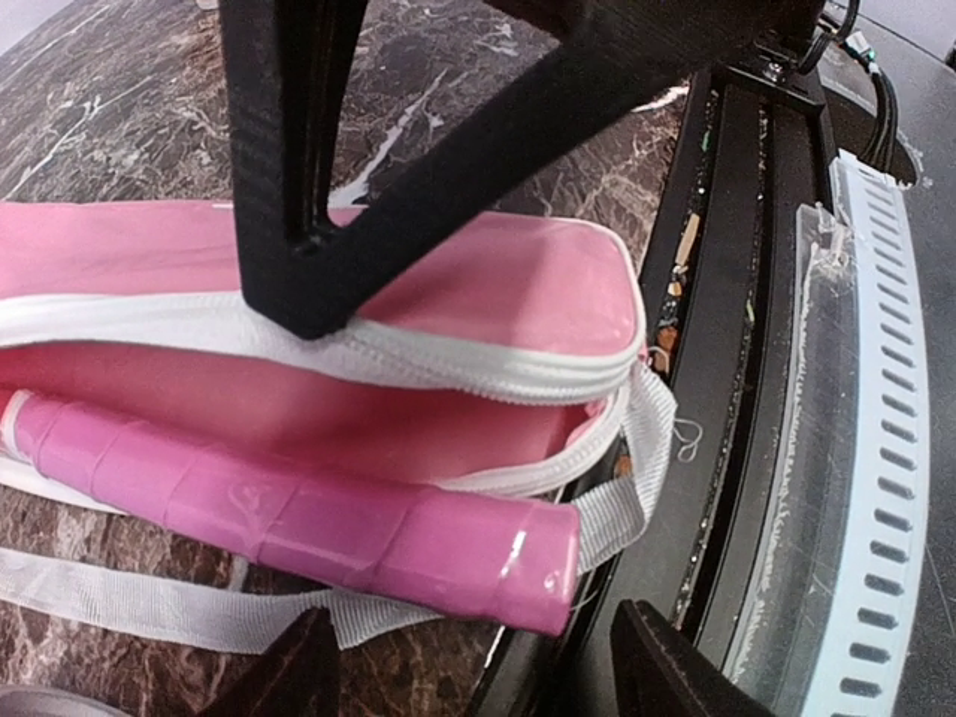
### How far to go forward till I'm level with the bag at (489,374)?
0.6 in.

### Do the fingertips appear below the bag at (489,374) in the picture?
Yes.

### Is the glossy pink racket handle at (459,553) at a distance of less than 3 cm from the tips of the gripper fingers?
Yes.

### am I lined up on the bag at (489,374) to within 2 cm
No.

